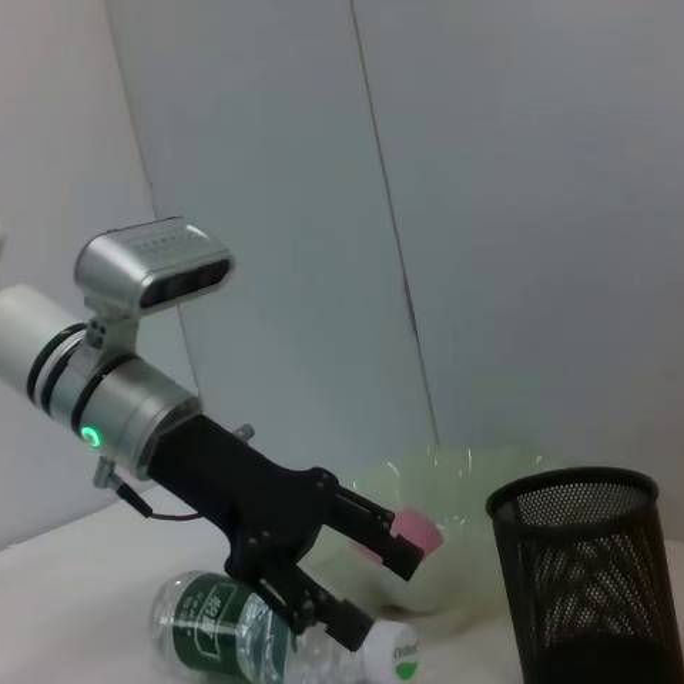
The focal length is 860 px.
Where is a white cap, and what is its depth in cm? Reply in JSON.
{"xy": [392, 641], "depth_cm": 45.6}
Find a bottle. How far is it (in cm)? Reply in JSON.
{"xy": [211, 626], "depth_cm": 51.1}
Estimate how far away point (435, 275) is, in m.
0.70
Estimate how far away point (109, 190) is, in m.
0.99
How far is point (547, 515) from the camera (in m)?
0.47
